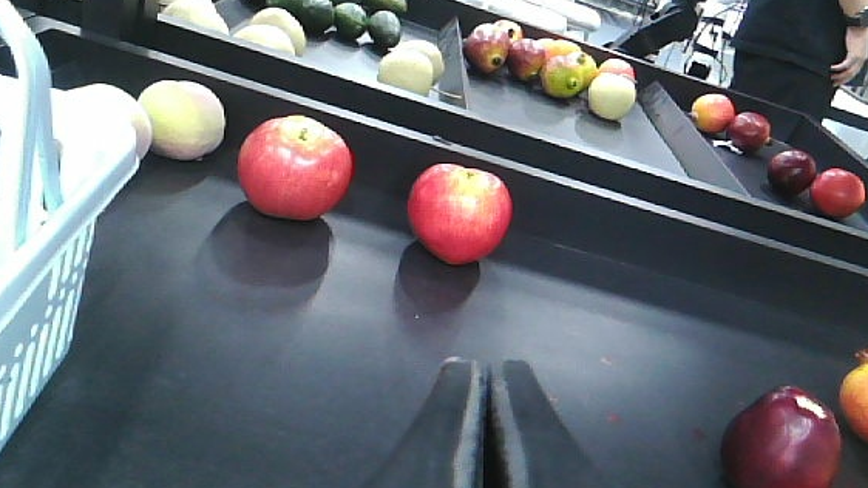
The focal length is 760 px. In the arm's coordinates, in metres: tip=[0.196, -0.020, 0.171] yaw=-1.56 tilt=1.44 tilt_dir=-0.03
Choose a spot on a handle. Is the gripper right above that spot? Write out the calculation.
Handle: pixel (27, 141)
Going straight down, the gripper lands: below the image
Offset right in the image ~ -0.150 m
Offset up in the image ~ 0.176 m
Image right, in the arm's axes = (cos(yaw), sin(yaw)) = (cos(-1.56), sin(-1.56)) = (0.011, -1.000)
Image up, in the arm's axes = (-sin(yaw), cos(yaw)) = (1.000, 0.011)
Move = offset right * image right + offset up * image up = -0.150 * (0.011, -1.000) + 0.176 * (1.000, 0.011) = (0.174, 0.152) m
Target = tip + move = (0.196, -0.020) + (0.174, 0.152) = (0.370, 0.132) m
Distance to move = sqrt(0.174**2 + 0.152**2) = 0.231 m
Lined up (within 0.02 m)? 0.231 >= 0.02, so no
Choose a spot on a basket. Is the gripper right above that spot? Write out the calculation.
Basket: pixel (57, 204)
Going straight down, the gripper lands: below the image
Offset right in the image ~ -0.153 m
Offset up in the image ~ 0.214 m
Image right, in the arm's axes = (cos(yaw), sin(yaw)) = (cos(-1.56), sin(-1.56)) = (0.011, -1.000)
Image up, in the arm's axes = (-sin(yaw), cos(yaw)) = (1.000, 0.011)
Move = offset right * image right + offset up * image up = -0.153 * (0.011, -1.000) + 0.214 * (1.000, 0.011) = (0.212, 0.155) m
Target = tip + move = (0.196, -0.020) + (0.212, 0.155) = (0.408, 0.135) m
Distance to move = sqrt(0.212**2 + 0.155**2) = 0.263 m
Lined up (within 0.02 m)? 0.263 >= 0.02, so no
